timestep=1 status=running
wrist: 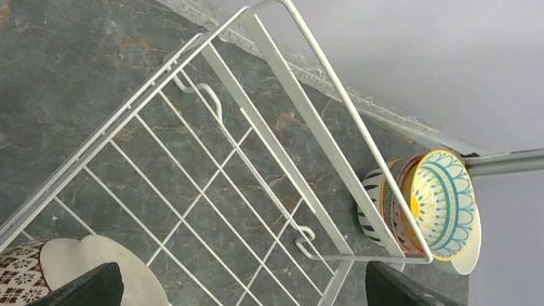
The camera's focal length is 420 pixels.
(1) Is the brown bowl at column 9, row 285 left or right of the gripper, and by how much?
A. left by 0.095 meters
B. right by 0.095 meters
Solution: A
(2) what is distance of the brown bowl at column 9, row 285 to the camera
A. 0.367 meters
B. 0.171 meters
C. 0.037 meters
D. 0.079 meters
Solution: B
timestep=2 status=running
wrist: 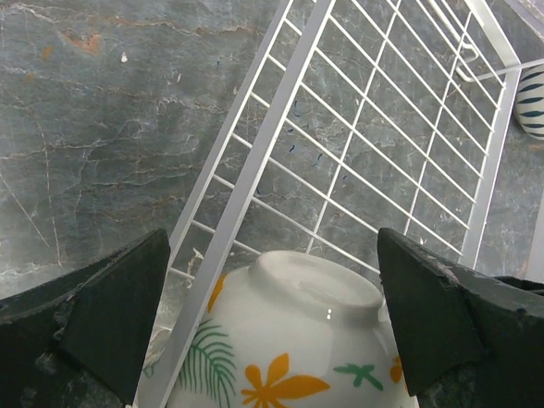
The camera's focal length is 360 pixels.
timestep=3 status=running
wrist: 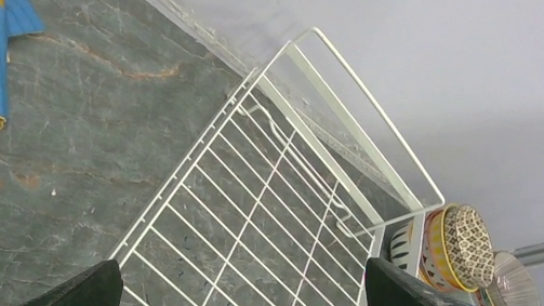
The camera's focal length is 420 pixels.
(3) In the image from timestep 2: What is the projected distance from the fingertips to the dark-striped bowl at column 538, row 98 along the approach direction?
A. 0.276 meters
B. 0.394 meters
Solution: A
